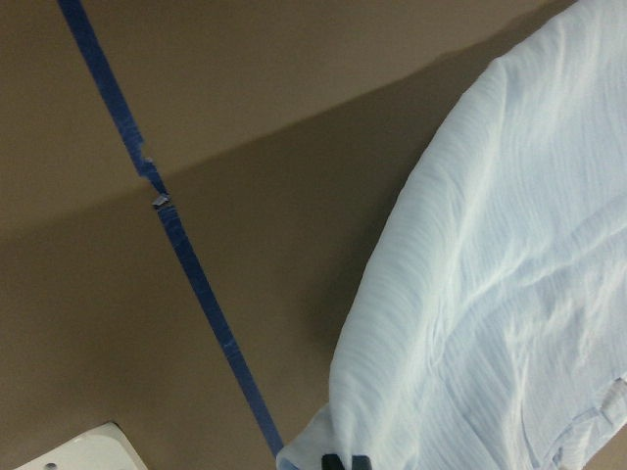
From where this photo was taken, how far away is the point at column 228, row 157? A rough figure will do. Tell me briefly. Looks like 262 mm.
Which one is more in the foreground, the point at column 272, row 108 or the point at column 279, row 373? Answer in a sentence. The point at column 272, row 108 sits closer.
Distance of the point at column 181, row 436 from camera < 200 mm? no
